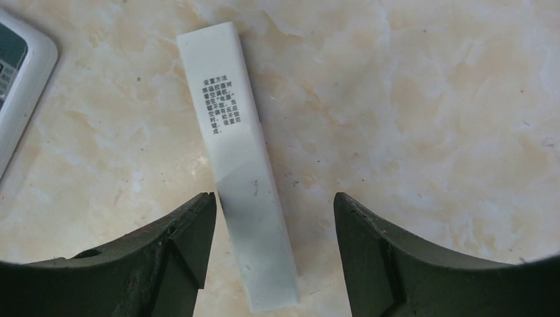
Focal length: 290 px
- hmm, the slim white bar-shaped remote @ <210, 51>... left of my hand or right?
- Left
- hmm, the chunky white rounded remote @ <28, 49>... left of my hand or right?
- Left
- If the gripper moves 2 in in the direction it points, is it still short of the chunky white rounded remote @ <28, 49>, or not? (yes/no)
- Yes
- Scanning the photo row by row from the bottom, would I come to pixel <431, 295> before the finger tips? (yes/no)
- Yes
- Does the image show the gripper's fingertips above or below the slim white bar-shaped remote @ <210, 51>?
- Below
